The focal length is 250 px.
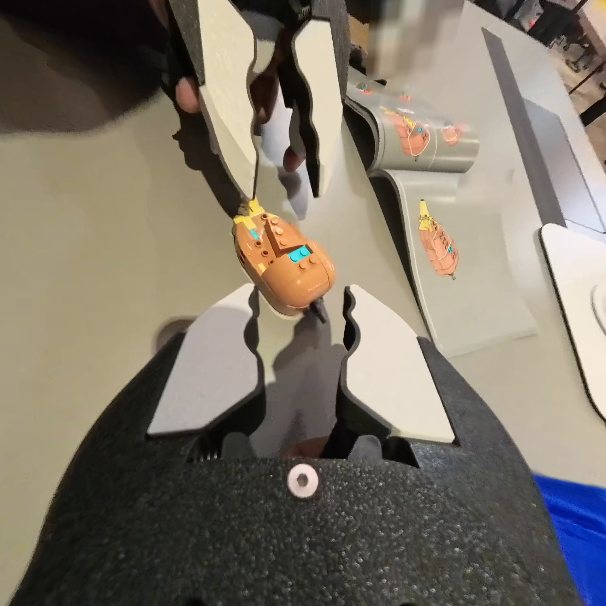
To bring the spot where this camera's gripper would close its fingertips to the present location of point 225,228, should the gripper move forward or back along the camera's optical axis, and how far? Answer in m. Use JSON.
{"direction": "forward", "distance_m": 0.043}

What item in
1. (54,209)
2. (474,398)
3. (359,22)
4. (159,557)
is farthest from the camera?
(359,22)

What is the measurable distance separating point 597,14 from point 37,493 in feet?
9.82

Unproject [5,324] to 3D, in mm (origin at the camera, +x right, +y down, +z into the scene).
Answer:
(-154, 11, 132)

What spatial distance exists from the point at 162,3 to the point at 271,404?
0.24 meters

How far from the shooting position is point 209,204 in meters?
0.19

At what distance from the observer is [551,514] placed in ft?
0.43

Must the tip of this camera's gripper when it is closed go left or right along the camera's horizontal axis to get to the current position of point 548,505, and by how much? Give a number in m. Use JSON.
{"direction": "right", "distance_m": 0.125}

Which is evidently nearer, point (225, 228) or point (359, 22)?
point (225, 228)

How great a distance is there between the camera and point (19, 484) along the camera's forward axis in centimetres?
11.4

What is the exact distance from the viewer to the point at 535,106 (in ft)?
1.40

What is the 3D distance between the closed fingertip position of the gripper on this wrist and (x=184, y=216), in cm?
10.6

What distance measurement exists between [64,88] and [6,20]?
0.07 metres

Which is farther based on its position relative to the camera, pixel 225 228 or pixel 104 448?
pixel 225 228

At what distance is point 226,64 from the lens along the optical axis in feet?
0.42

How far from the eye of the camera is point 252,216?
6.93 inches

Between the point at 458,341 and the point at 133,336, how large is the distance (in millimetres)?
235

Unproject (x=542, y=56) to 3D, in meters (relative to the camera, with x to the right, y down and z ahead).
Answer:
(0.496, -0.509, 0.526)

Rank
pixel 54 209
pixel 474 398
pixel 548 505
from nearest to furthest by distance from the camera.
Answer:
pixel 474 398
pixel 548 505
pixel 54 209

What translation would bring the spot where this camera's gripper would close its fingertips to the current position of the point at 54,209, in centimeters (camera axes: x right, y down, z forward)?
(-15.3, -4.9, 1.3)

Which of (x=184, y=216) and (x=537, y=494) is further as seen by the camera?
(x=184, y=216)

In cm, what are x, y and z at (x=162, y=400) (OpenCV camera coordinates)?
(-3.8, 2.6, 6.8)

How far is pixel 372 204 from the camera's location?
0.24m

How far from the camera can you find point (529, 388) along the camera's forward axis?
0.22m

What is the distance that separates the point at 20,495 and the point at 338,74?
272 mm

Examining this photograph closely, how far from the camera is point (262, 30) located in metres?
0.15

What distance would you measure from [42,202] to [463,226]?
324 millimetres
